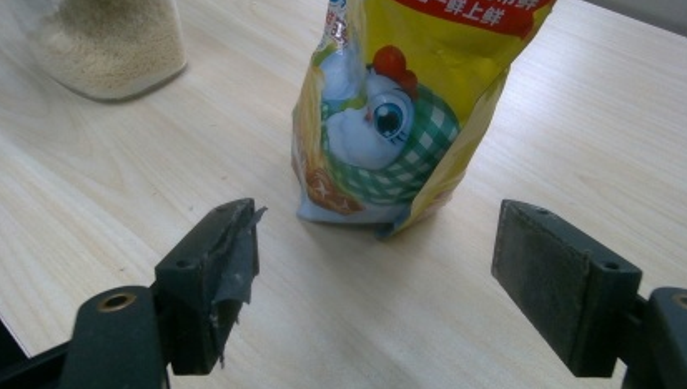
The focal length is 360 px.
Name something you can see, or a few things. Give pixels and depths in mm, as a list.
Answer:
- pouch (406,97): 105 mm

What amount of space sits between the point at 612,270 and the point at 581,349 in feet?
0.056

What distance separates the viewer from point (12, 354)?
0.405ft

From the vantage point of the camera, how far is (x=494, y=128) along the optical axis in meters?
0.240

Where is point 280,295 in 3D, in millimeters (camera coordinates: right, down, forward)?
(-26, 41, 148)

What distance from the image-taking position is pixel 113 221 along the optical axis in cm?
16.2

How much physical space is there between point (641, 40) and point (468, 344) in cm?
40.2

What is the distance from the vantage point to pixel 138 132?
200 millimetres

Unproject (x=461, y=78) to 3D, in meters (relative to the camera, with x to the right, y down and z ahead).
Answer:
(0.032, -0.031, 0.097)

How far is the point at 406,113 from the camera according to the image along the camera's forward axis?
0.354 ft

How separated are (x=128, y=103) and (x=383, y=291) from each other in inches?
7.27

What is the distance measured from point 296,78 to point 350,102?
0.481ft

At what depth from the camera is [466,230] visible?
7.14 inches

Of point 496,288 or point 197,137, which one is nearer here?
point 496,288

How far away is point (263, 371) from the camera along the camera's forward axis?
5.07 inches

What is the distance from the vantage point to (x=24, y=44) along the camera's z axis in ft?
0.800

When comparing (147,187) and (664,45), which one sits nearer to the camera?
(147,187)
